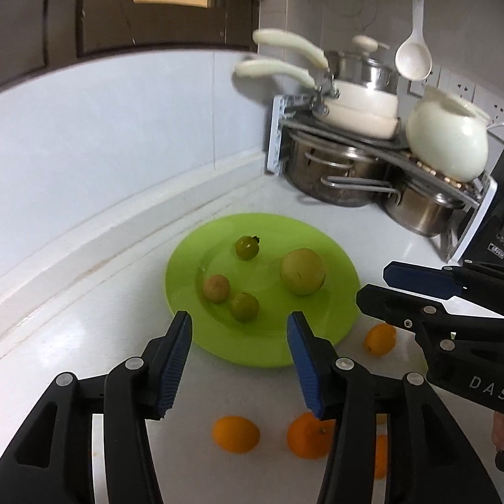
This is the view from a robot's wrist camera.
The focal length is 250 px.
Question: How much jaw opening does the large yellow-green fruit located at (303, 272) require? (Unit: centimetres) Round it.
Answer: 5 cm

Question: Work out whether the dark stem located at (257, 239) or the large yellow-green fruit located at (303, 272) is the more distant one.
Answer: the dark stem

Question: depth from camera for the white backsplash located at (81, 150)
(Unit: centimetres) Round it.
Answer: 22 cm

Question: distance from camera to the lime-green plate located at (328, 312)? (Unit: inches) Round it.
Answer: 10 in

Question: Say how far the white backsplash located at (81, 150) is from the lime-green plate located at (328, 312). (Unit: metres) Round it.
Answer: 0.32 m

